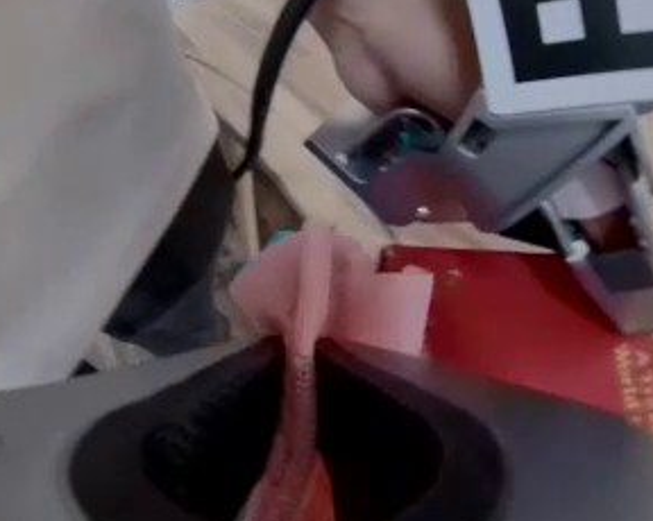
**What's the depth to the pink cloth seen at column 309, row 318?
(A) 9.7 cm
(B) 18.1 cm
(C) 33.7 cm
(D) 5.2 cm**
(A)

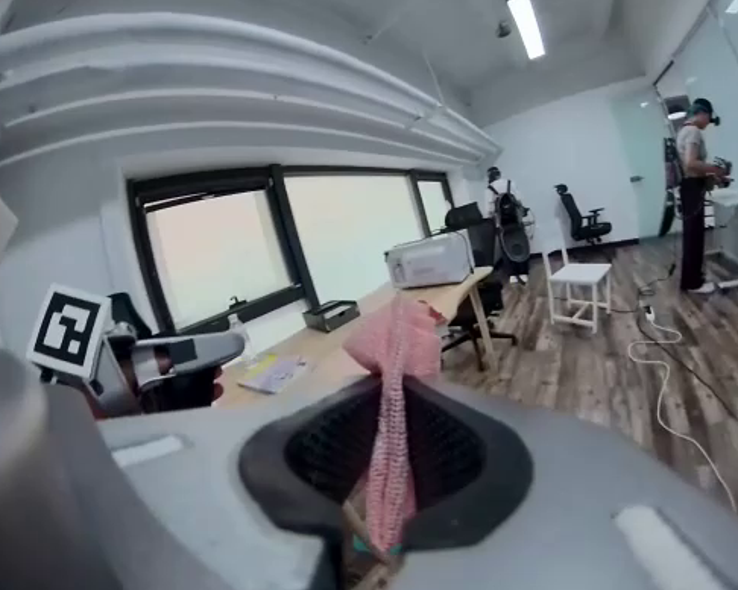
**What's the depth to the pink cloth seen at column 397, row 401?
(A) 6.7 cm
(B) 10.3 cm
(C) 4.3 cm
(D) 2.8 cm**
(B)

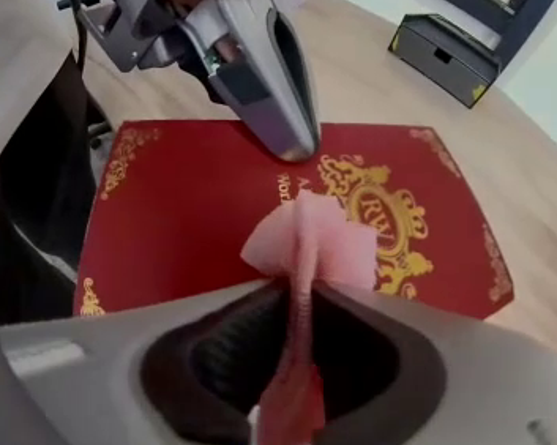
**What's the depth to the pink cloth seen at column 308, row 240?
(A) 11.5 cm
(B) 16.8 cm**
(A)

